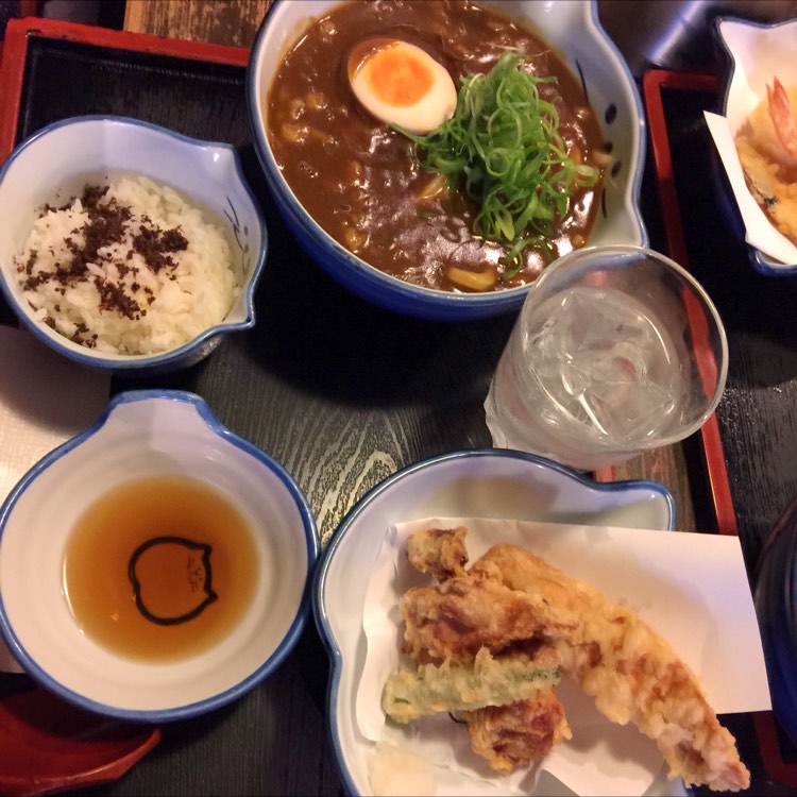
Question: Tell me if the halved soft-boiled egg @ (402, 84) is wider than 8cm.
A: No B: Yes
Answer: A

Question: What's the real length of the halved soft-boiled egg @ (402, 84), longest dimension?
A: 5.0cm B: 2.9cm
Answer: A

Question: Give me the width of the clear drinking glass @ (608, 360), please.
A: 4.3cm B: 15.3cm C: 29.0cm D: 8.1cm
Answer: D

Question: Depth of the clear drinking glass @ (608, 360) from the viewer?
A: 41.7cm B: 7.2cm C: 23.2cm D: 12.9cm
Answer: A

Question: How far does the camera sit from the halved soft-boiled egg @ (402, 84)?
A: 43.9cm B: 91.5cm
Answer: A

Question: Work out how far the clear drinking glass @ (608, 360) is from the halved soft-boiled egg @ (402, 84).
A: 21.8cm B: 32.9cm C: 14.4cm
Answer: C

